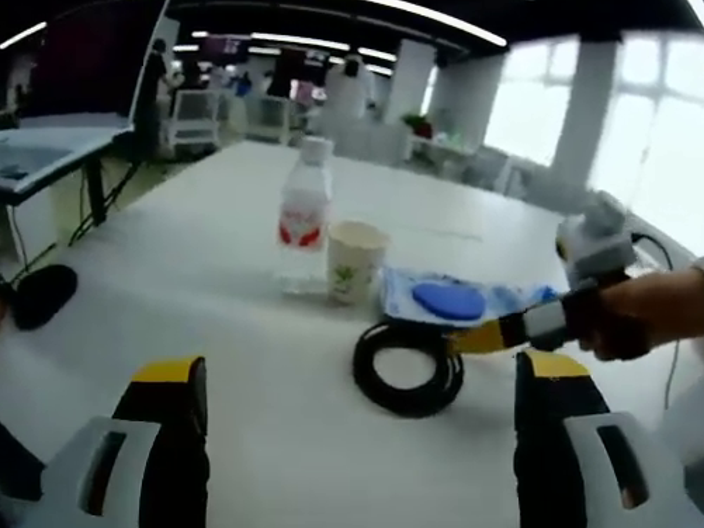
Assess: is the bottle narrow enough for a finger spread of 10cm? Answer yes or no.
Answer: Yes.
Does the paper cup span more than 4cm in width? Answer yes or no.
Answer: Yes.
